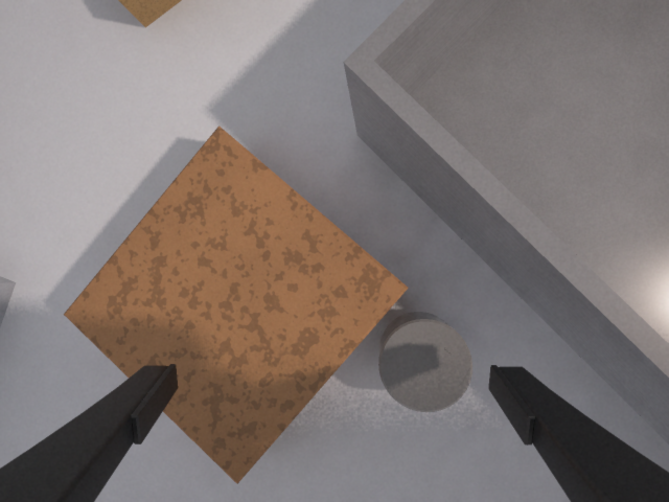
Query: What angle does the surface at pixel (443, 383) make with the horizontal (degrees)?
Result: 0 deg
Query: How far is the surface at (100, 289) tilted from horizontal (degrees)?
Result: 0 deg
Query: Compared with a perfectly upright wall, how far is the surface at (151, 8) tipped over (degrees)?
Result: 0 deg
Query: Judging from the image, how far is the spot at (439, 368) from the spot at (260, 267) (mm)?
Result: 65 mm
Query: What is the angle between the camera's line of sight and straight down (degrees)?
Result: 7 deg
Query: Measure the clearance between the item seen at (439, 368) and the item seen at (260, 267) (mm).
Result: 5 mm
